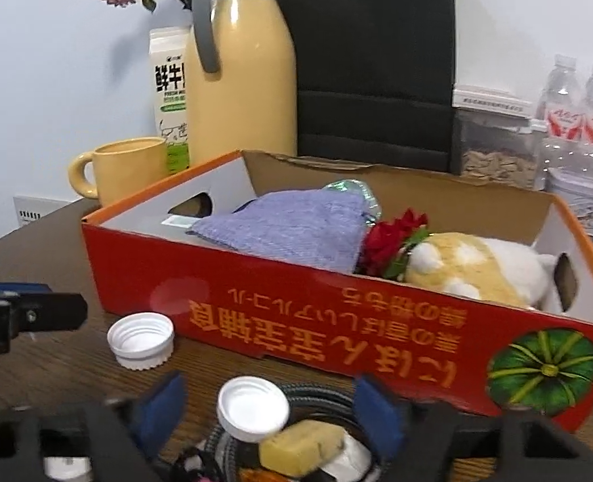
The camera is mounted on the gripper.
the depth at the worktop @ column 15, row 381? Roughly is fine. approximately 21 centimeters
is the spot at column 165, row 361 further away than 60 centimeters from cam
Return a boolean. false
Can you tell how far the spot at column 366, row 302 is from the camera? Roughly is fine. approximately 19 centimeters
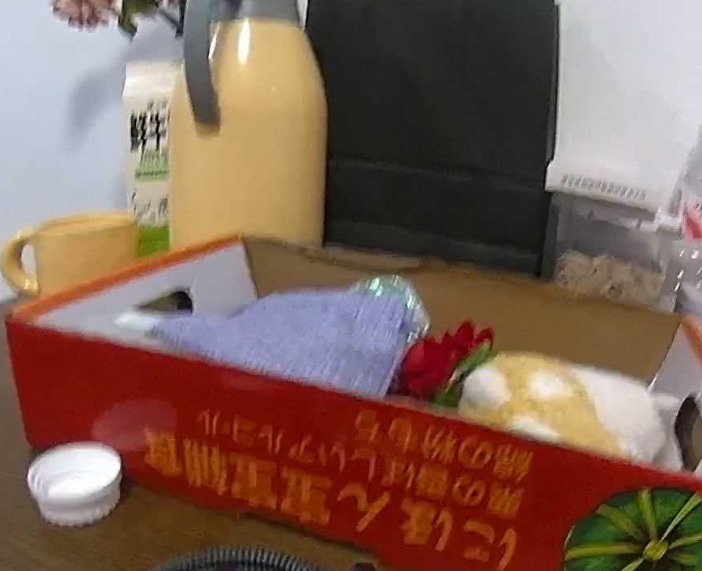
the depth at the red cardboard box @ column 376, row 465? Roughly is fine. approximately 20 centimeters
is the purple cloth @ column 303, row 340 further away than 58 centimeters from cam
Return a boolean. false
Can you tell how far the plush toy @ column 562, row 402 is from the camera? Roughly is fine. approximately 24 centimeters
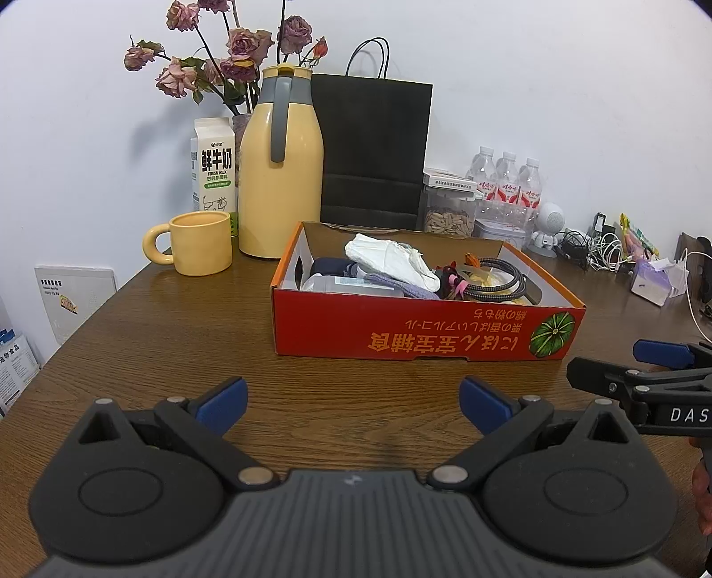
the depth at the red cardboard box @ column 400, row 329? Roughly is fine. approximately 29 centimeters
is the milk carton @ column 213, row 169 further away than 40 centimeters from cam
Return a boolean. true
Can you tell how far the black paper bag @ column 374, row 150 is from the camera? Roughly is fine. approximately 59 centimeters
